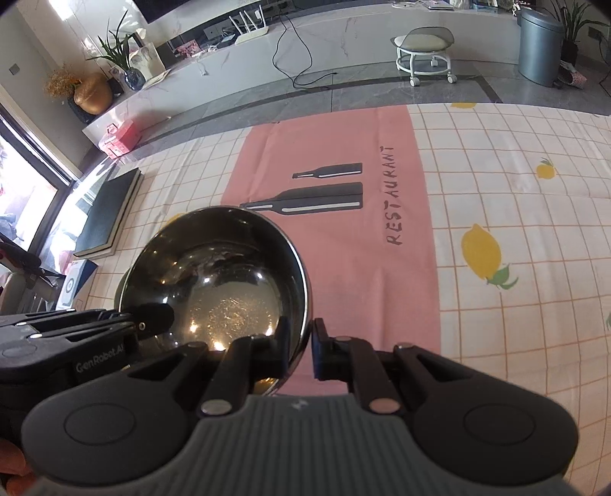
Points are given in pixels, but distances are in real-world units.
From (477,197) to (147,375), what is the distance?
1.198ft

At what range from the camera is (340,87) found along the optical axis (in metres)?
1.226

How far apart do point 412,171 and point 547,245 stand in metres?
0.202

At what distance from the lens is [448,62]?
95.2 cm

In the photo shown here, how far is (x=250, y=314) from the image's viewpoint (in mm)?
171

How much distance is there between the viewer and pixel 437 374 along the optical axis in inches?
2.78

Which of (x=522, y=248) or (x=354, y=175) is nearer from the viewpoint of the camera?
(x=522, y=248)

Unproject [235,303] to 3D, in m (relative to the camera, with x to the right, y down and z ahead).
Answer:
(-0.041, 0.029, 0.175)

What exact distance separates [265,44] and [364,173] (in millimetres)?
1381

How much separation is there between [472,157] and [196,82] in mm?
1712

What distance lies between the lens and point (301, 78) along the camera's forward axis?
1.380 m

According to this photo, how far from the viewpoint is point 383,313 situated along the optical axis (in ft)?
0.908

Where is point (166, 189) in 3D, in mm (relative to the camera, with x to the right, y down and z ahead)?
(-264, -132, 505)

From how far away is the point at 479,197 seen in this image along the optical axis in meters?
0.300

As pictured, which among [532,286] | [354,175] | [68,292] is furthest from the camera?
[68,292]

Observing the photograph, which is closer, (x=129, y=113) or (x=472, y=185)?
(x=472, y=185)

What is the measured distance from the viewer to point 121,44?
1244mm

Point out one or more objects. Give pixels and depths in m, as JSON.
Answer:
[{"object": "steel bowl", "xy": [218, 275], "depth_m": 0.182}]
